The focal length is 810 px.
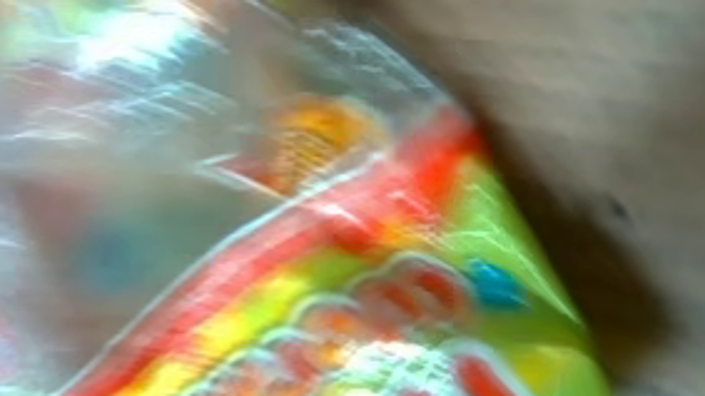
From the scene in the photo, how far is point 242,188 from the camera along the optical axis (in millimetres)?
142

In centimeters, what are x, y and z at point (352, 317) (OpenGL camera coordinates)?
(0.0, -2.0, -13.6)

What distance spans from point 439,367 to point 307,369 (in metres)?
0.023

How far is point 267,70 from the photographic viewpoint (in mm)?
140

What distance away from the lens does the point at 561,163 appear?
0.137m

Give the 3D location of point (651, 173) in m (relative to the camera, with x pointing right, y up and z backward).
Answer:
(0.050, 0.004, -0.130)

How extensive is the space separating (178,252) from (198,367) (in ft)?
0.067

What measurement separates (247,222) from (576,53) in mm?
62

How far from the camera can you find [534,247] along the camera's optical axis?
0.130 m

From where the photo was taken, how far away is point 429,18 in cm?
14.0

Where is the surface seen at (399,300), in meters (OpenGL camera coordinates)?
(0.008, -0.017, -0.133)

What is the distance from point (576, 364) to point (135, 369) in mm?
79

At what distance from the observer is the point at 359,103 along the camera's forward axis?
13.6 centimetres

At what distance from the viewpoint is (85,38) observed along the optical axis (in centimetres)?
15.1

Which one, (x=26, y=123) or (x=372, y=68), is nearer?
(x=372, y=68)

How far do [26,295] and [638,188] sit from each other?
115 millimetres

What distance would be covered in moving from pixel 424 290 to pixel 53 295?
0.072 meters

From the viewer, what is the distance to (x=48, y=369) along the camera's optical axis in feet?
0.525

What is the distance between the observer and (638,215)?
0.133 metres

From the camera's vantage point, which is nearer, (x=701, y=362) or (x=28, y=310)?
(x=701, y=362)

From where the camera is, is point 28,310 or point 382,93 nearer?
point 382,93
